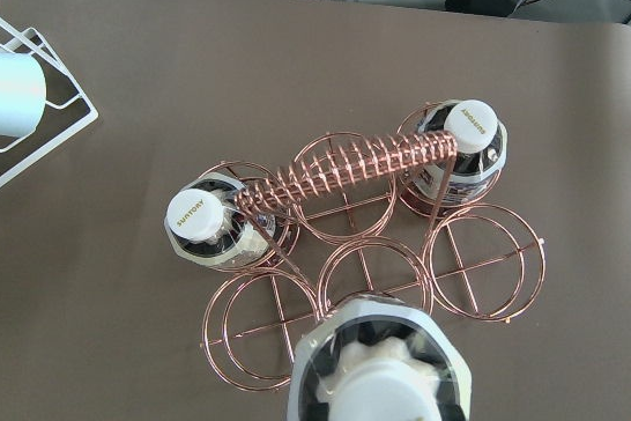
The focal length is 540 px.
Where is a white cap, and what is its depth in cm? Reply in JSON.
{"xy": [472, 120], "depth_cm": 32.8}
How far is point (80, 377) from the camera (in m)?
0.495
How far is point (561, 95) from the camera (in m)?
0.555
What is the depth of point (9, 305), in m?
0.515
